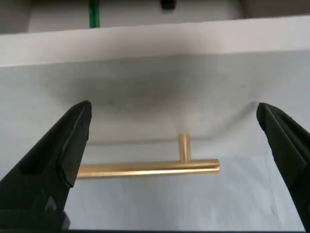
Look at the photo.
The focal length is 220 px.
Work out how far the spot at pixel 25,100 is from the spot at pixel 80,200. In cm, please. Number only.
15.7
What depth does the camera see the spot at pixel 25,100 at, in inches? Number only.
5.2
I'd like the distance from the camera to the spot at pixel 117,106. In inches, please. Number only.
5.6
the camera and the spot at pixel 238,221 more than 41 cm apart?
no
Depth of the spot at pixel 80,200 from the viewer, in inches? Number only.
9.8
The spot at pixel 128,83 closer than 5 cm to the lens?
no
